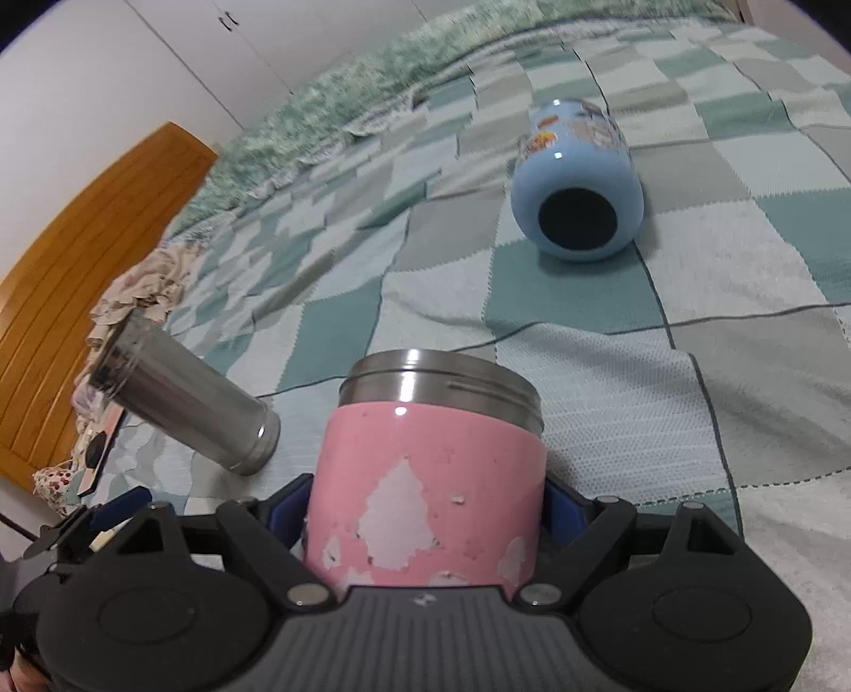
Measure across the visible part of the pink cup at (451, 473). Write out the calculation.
True size ≈ 6.6 cm
Edge pixels: (316, 466), (544, 478)
Size in the image = √((544 − 316)² + (478 − 466)²) = 228 px
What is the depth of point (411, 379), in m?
0.105
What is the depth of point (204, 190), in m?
1.107
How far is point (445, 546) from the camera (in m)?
0.087
